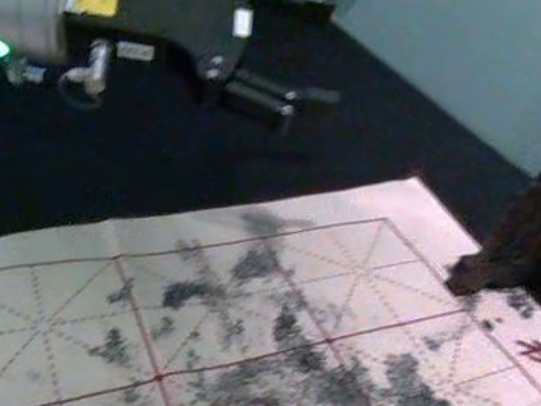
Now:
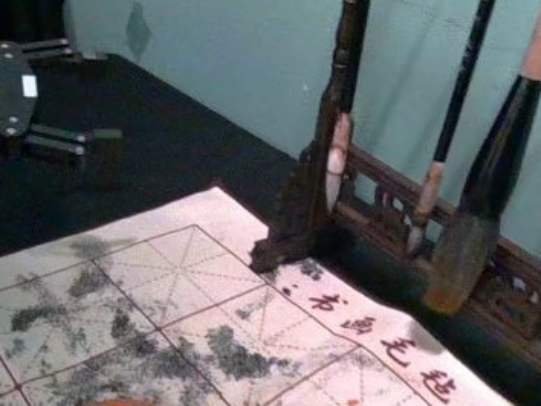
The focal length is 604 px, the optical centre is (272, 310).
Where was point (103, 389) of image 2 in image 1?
[254, 404]
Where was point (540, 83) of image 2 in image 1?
out of view
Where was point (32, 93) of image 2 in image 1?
[244, 33]
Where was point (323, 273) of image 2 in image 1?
[534, 311]
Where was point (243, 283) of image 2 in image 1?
[435, 303]
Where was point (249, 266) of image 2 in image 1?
[445, 283]
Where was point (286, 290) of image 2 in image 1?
[487, 324]
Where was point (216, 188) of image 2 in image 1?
[414, 180]
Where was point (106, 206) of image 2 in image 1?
[286, 178]
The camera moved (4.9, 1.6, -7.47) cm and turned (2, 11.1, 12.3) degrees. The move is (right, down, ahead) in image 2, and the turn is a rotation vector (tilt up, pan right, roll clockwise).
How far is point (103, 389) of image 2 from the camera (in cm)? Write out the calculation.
Match in image 1: (254, 404)
Lens distortion: small
With the camera's turn undone = (254, 404) rotated by (-2, -11.1, -12.3) degrees = (159, 442)
Disparity in x = 159 − 103 = 56 px
Pixels from centre = 159 − 272 = -113 px
Depth = (focal length × move right − pixels from centre × move ahead) / disparity = (604 × 4.9 − (-113) × (-7.47)) / 56 = (2959.6 − 844.11) / 56 = 2115.49 / 56 = 37.8 cm
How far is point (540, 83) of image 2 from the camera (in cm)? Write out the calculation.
Match in image 1: out of view, so can't triangulate
Depth by eye ≈ 28.0 cm
